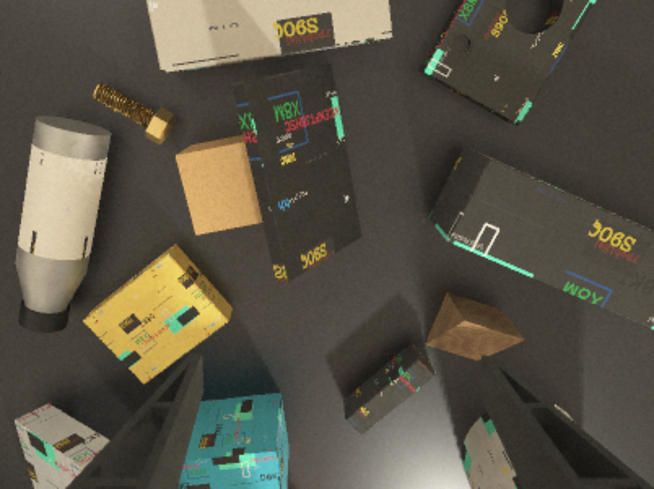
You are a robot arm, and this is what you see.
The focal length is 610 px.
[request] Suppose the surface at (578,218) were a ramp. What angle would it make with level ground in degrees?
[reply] 0
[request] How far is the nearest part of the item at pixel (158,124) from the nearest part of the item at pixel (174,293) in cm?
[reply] 6.7
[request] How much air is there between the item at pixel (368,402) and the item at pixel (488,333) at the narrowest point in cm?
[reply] 0.5
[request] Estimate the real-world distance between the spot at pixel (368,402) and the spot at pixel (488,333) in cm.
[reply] 9.4
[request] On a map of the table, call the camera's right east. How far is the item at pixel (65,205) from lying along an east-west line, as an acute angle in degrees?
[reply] 74
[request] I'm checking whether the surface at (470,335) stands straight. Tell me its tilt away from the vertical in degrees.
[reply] 40
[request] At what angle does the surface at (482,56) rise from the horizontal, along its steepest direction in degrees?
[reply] 0
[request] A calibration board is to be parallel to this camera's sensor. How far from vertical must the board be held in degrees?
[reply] 74
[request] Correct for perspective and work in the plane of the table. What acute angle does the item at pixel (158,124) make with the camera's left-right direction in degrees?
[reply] 31
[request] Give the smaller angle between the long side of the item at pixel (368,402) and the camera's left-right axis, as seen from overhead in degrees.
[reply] 43
